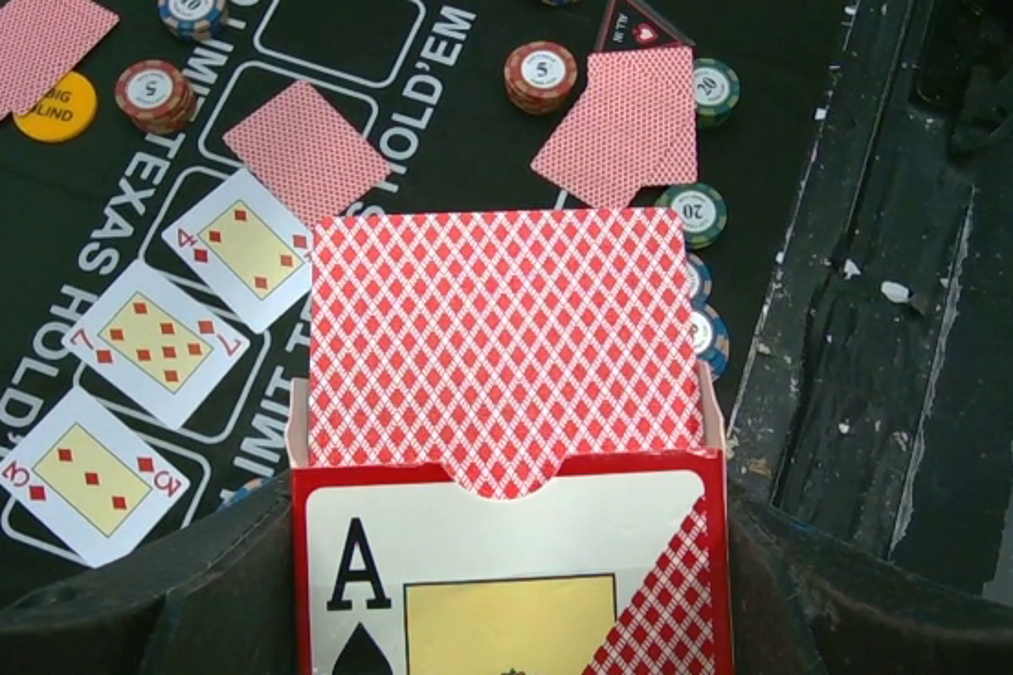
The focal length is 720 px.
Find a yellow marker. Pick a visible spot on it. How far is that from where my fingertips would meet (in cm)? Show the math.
Where the fingertips would meet: pixel (513, 467), depth ≈ 14.9 cm
Yellow marker: pixel (65, 112), depth ≈ 43.0 cm
Ahead = object depth − fingertip depth = 43.0 − 14.9 = 28.1 cm
Right of the fingertips ≈ -27.5 cm
Down from the fingertips ≈ -18.0 cm
Straight-line distance = √(ahead² + right² + down²) = √(28.1² + (-27.5)² + (-18.0)²) = 43.2 cm
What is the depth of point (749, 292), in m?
0.42
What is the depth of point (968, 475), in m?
0.39
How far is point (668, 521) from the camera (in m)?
0.10
